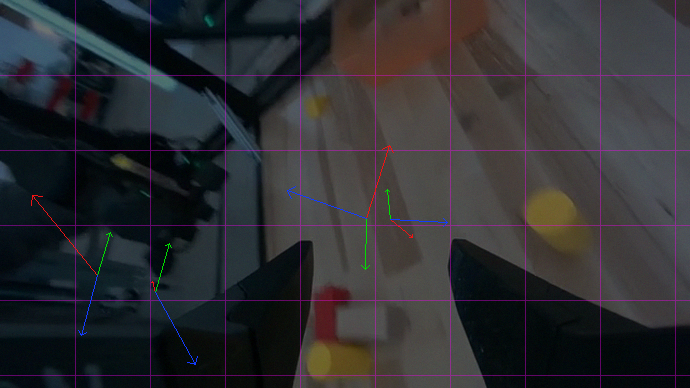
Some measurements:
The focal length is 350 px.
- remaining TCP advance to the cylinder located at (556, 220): 0.105 m.
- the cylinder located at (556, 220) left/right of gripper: Right.
